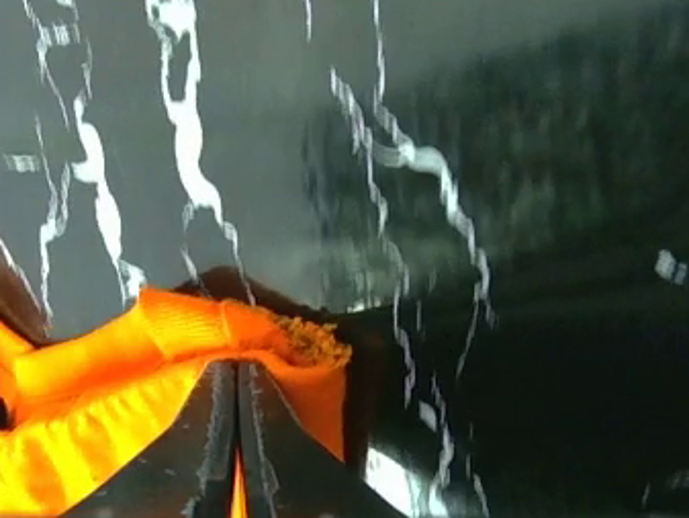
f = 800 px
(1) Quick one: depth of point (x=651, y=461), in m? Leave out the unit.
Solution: 0.111
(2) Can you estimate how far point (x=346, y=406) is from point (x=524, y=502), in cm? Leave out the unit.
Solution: 3.4
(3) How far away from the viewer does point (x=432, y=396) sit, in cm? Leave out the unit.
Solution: 13.1
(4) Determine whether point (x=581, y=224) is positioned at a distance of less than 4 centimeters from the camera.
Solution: Nope
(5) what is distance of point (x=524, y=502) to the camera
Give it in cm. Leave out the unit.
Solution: 12.4
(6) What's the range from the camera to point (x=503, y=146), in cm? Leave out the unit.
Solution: 11.5
